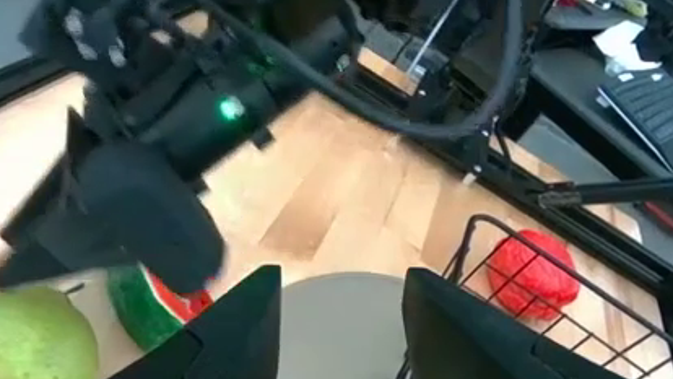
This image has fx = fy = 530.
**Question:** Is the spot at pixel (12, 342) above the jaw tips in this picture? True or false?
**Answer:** False.

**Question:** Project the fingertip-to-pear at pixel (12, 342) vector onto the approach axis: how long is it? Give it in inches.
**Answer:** About 4.6 in along the axis.

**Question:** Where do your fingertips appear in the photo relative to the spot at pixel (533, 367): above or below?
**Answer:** The fingertips appear above the spot at pixel (533, 367) in the photo.

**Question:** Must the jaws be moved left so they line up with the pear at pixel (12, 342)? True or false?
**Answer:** true

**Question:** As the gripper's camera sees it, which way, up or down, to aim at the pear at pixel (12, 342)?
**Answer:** Direction: down.

